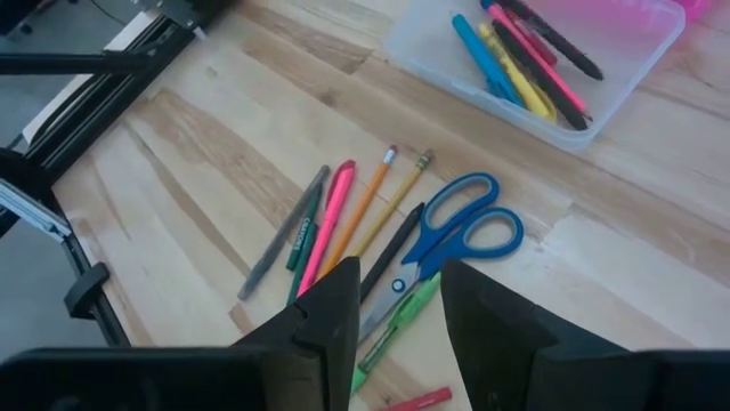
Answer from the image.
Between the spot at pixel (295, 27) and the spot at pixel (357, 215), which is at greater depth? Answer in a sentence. The spot at pixel (295, 27) is more distant.
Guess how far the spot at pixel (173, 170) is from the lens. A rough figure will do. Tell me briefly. 0.45 metres or so.
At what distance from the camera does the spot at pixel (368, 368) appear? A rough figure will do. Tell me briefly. Roughly 0.28 metres.
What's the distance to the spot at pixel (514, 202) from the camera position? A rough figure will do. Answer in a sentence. The depth is 0.30 metres.
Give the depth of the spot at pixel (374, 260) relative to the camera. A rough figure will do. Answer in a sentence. The camera is 0.32 metres from the spot at pixel (374, 260).
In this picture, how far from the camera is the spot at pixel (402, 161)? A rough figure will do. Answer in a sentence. The camera is 0.35 metres from the spot at pixel (402, 161).
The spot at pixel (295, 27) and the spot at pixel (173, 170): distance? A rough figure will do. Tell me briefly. About 0.24 metres.
